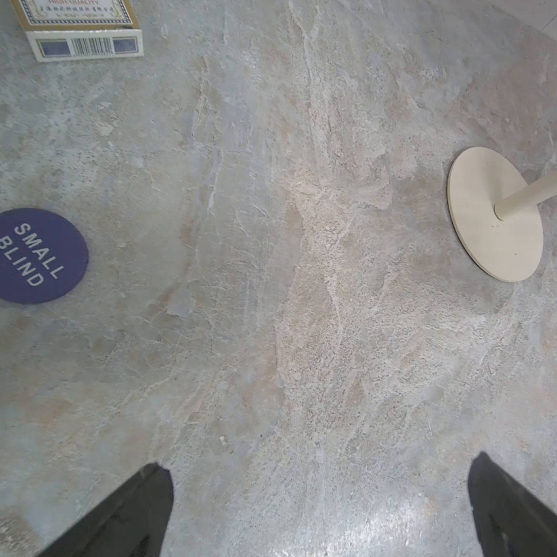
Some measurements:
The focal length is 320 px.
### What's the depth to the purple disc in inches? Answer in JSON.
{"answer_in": 6.4}

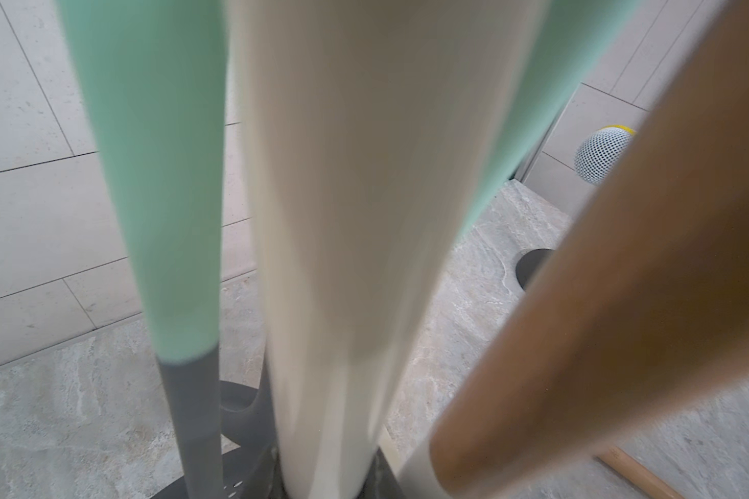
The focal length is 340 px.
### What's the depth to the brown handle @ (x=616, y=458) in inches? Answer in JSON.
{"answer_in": 13.1}

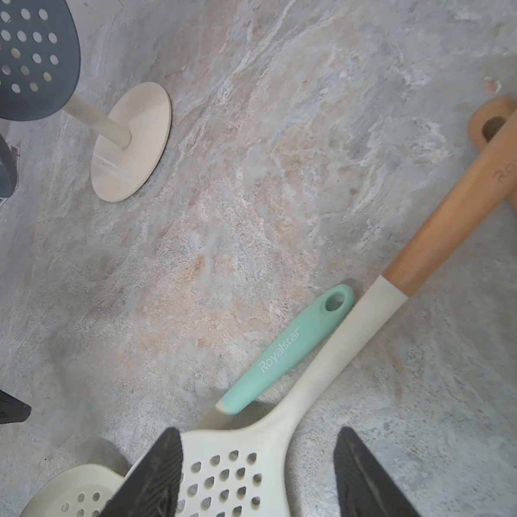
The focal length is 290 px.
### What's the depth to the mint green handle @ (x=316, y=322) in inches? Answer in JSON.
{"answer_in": 7.3}

